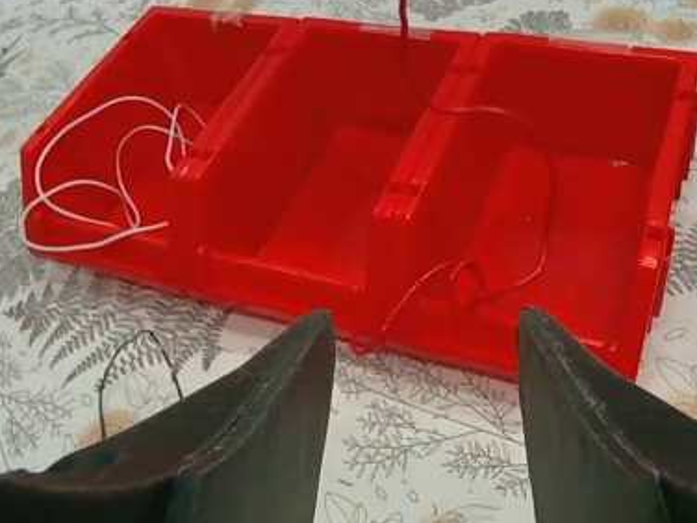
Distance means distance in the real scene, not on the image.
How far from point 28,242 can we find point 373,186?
0.672 feet

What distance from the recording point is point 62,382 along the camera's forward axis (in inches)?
17.11

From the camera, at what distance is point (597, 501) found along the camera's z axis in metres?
0.08

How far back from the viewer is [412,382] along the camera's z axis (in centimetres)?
37.3

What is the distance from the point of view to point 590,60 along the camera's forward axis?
37.4 cm

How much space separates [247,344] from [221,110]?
0.13 metres

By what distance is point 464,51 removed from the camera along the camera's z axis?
1.303ft

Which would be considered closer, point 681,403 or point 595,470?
point 595,470

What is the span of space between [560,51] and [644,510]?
358 mm

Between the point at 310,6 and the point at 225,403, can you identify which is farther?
the point at 310,6

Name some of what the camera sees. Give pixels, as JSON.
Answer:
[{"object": "white wire", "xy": [97, 175]}, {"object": "tray", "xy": [579, 319]}]

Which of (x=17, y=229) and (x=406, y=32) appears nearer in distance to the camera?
(x=406, y=32)

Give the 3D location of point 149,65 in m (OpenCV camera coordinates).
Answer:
(-0.134, -0.133, 0.506)

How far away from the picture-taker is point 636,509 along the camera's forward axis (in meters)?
0.06

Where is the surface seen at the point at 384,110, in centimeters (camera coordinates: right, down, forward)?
(2.4, -9.9, 47.4)

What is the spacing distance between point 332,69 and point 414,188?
151 millimetres

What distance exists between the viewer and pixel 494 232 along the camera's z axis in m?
0.41

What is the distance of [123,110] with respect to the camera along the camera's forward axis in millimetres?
488
